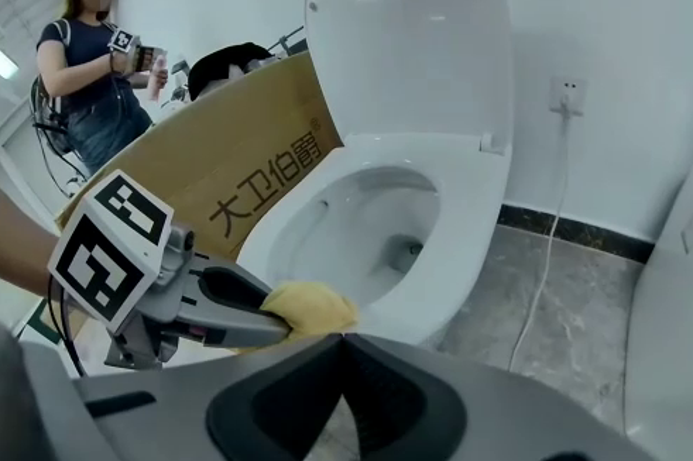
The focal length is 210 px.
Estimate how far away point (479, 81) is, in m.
0.24
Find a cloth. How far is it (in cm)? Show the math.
Pixel: (311, 308)
Opposite edges: (274, 313), (350, 301)
Size in pixels = sqrt((350 - 274)**2 + (313 - 301)**2) = 77 px
Physical size ~ 7.1 cm
Depth = focal length * physical size / size in pixels = 210 * 7.1 / 77 = 19.4 cm
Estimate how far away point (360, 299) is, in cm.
43.1
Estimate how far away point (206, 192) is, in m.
0.39
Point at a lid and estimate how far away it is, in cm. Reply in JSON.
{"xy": [408, 57], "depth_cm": 27.7}
